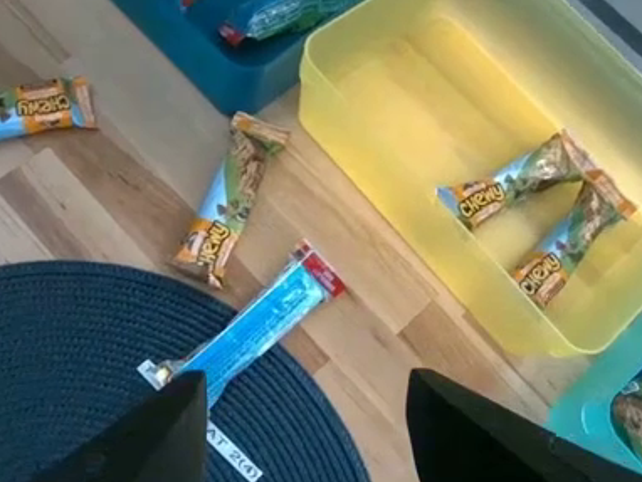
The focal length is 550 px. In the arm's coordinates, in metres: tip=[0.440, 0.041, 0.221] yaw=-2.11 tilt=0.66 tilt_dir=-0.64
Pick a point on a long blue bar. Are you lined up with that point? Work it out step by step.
Long blue bar: pixel (244, 321)
Spot straight below the gripper: (243, 435)
Offset right in the image ≈ -0.001 m
Offset up in the image ≈ 0.064 m
Image right, in the arm's axes = (cos(yaw), sin(yaw)) = (cos(-2.11), sin(-2.11)) = (-0.513, -0.858)
Image up, in the arm's axes = (-sin(yaw), cos(yaw)) = (0.858, -0.513)
Move = offset right · image right + offset up · image up = -0.001 · (-0.513, -0.858) + 0.064 · (0.858, -0.513) = (0.055, -0.032) m
New position = tip + move = (0.440, 0.041) + (0.055, -0.032) = (0.495, 0.009) m
Length of the move = √(0.055² + (-0.032)²) = 0.064 m
Lined up (within 0.02 m)? 0.064 ≥ 0.02, so no
